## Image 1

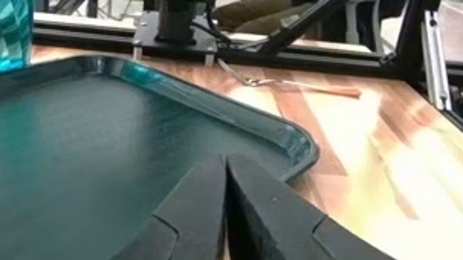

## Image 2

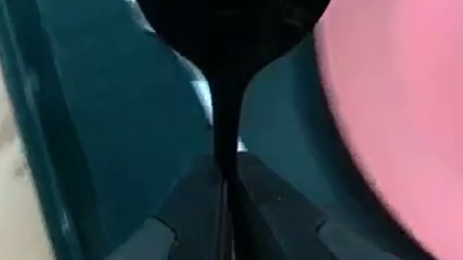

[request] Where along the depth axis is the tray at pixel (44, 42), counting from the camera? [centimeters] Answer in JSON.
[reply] {"estimate_cm": 22.0}
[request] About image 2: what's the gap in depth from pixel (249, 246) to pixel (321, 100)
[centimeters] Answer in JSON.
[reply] {"estimate_cm": 15.4}
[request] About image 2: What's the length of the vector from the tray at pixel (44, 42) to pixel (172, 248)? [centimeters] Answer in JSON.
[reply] {"estimate_cm": 18.3}
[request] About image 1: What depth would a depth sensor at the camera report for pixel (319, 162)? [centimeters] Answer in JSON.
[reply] {"estimate_cm": 50.9}
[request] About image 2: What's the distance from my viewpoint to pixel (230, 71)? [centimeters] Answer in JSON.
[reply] {"estimate_cm": 9.4}
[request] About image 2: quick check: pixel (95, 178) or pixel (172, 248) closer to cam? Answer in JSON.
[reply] {"estimate": "pixel (172, 248)"}
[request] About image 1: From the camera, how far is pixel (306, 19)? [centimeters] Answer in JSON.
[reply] {"estimate_cm": 74.3}
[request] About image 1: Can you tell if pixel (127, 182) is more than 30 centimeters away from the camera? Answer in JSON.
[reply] {"estimate": true}
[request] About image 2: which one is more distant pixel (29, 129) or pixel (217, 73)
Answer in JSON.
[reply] {"estimate": "pixel (29, 129)"}
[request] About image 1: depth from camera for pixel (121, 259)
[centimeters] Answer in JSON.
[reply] {"estimate_cm": 6.2}
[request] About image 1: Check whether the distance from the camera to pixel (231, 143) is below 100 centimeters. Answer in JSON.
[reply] {"estimate": true}
